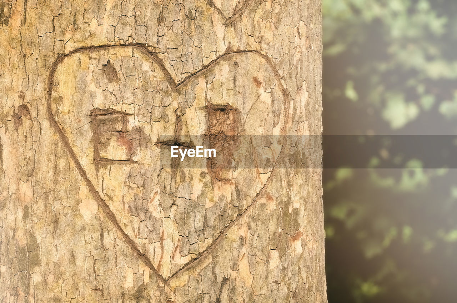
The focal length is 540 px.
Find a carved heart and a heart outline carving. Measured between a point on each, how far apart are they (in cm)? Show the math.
Carved heart: pixel (133, 129), depth: about 53.9 cm
Heart outline carving: pixel (172, 85), depth: about 54.1 cm
Offset in the image plane: about 5.8 cm
Depth offset = 54.1 - 53.9 = 0.2 cm
Total distance = sqrt(offset in the image plane^2 + depth offset^2) = sqrt(5.8^2 + 0.2^2) = 5.8 cm
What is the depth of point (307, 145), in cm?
58.8
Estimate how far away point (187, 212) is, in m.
0.54
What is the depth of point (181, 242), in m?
0.54
